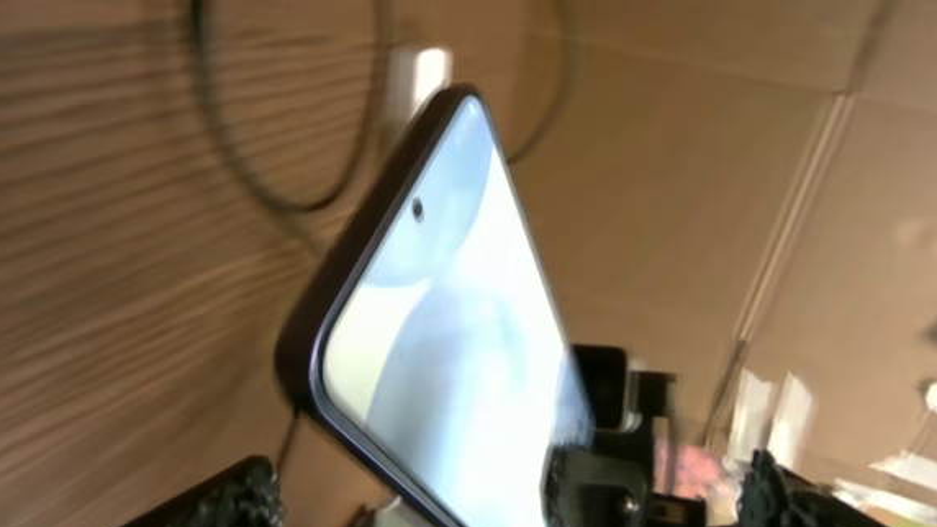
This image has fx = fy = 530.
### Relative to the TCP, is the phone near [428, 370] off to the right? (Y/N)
N

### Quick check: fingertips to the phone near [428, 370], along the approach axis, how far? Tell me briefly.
Measured along the approach axis, the fingertips are short of the phone near [428, 370] by 0.012m.

